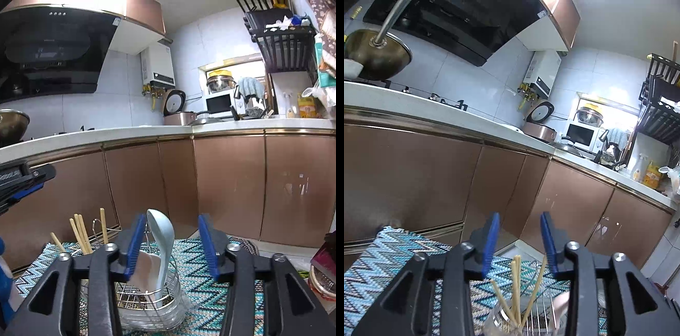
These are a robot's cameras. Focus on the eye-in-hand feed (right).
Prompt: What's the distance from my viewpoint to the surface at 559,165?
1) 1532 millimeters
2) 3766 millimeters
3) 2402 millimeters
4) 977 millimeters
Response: 4) 977 millimeters

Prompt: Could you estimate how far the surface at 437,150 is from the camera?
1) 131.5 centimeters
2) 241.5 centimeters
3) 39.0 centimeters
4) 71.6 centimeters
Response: 3) 39.0 centimeters

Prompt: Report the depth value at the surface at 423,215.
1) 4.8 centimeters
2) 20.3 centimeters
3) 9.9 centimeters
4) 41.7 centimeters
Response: 4) 41.7 centimeters

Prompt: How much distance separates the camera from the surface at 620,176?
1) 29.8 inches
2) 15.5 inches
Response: 1) 29.8 inches

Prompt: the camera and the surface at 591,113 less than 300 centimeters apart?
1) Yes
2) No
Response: 1) Yes

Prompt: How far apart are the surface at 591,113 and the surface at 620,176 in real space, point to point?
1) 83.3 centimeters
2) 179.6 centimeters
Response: 1) 83.3 centimeters

